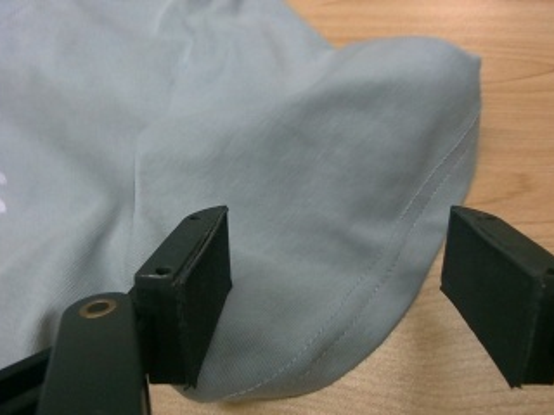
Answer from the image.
> If you stretched a string from the spot at [314, 135] straight to the spot at [345, 310], how long would it be? No need to be exact.
~63 mm
> Length of the straight line joining the spot at [345, 384] and the spot at [553, 64]? No need to be exact.
~162 mm
> So is the spot at [388, 208] further from the camera than 230 mm, would you say? Answer yes or no.
no
> Would you say the spot at [345, 310] sits under 260 mm away from the camera? Answer yes or no.
yes
